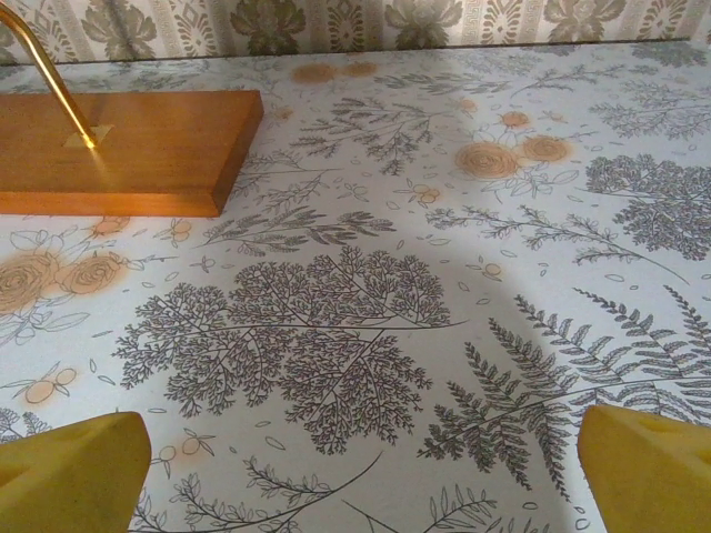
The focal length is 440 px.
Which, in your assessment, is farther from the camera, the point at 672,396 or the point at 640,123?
the point at 640,123

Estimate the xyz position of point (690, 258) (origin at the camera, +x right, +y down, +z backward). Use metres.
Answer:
(0.170, -0.004, -0.219)

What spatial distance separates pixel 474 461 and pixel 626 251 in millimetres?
141

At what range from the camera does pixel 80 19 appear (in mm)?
401

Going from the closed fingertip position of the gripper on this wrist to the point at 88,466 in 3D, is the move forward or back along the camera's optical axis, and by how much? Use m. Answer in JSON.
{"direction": "back", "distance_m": 0.018}

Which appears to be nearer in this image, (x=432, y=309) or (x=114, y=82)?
(x=432, y=309)

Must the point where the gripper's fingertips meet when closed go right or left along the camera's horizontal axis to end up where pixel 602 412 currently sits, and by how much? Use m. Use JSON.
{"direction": "right", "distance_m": 0.047}

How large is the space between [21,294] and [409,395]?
0.207m

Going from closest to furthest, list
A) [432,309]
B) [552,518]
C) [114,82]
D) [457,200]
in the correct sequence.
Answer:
[552,518] < [432,309] < [457,200] < [114,82]

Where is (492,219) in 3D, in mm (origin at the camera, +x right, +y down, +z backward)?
(76, -27, -245)

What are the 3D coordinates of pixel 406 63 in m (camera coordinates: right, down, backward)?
(0.042, -0.178, -0.380)

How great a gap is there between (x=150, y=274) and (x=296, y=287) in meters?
0.080

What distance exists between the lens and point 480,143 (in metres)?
0.294

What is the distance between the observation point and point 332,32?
0.404 meters

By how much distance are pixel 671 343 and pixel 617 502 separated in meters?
0.138

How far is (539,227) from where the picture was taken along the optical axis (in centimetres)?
23.9

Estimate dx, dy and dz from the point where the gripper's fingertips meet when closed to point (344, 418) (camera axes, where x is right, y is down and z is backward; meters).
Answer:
(-0.007, 0.025, -0.081)

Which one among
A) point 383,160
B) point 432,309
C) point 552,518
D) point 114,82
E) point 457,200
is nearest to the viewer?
point 552,518

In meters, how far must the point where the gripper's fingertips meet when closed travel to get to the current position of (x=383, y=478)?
0.078

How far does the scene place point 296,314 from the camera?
0.209 m

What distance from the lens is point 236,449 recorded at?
168 mm

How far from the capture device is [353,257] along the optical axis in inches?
9.12

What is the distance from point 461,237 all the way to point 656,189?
0.413 feet

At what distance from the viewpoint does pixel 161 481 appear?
0.161m

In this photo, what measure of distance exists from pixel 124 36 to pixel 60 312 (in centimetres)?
31.9

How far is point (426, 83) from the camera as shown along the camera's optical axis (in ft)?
1.160

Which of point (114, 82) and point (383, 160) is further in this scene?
point (114, 82)
